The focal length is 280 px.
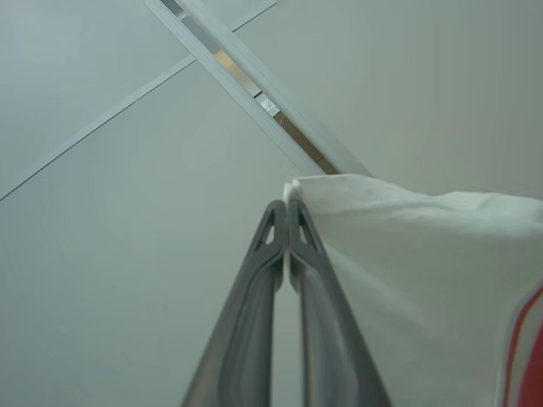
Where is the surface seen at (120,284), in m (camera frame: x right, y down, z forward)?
(-0.254, 0.137, 0.470)

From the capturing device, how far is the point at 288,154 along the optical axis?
0.497 meters

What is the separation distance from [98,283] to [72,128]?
0.965 feet

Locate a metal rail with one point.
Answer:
(254, 93)

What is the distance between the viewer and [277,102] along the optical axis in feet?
1.652

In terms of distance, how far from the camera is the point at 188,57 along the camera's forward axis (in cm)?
52.6

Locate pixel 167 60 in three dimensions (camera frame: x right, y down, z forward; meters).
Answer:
(-0.203, -0.280, 0.530)

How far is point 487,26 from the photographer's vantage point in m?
0.514

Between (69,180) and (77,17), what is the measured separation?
331 millimetres

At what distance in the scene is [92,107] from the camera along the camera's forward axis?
1.708 feet

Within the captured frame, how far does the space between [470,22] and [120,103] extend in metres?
0.714

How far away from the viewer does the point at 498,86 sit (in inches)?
19.09

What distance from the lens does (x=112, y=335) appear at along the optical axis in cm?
45.5

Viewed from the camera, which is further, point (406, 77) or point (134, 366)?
point (406, 77)

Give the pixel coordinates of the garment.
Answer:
(424,265)

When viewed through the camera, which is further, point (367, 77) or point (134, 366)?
point (367, 77)

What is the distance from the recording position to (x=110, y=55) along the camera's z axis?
0.528 metres

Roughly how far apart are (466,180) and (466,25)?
333mm
